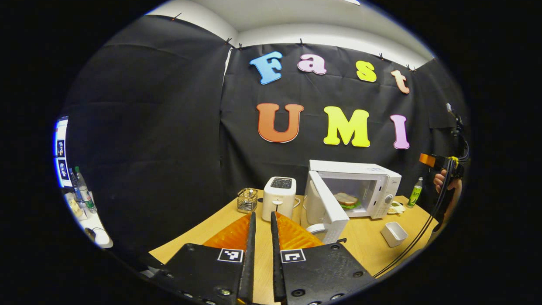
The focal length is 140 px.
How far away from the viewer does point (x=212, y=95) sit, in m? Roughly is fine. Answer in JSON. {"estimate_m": 0.73}
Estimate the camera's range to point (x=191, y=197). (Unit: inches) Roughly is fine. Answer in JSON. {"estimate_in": 26}
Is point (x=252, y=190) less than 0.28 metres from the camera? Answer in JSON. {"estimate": false}
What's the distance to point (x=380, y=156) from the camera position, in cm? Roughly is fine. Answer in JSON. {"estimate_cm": 72}
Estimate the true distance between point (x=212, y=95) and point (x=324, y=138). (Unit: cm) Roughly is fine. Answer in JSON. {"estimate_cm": 75}
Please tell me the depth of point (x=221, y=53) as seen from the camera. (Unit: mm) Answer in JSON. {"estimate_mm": 693}
